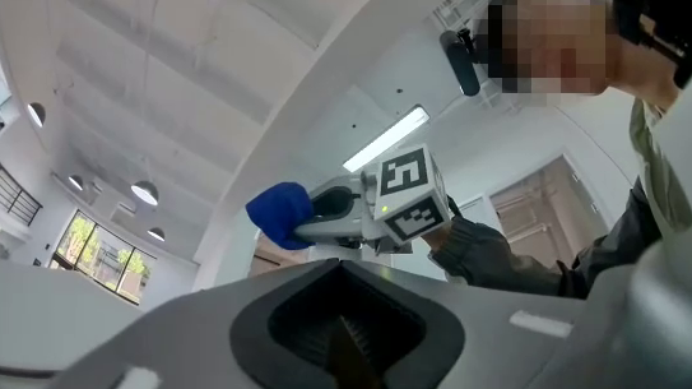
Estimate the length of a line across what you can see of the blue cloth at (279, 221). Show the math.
Real size ≈ 7.2 cm
Opposite edges: (262, 230), (311, 206)
Size in pixels = √((311 - 262)² + (230 - 206)²) = 55 px
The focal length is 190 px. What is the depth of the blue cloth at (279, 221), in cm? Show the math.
Distance = focal length × real size / size in pixels = 190 × 7.2 / 55 = 24.9 cm
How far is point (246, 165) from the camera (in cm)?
131.8
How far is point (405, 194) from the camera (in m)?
0.188
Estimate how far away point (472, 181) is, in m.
2.095
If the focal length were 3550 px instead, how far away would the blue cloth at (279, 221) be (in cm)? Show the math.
Distance = focal length × real size / size in pixels = 3550 × 7.2 / 55 = 464.7 cm
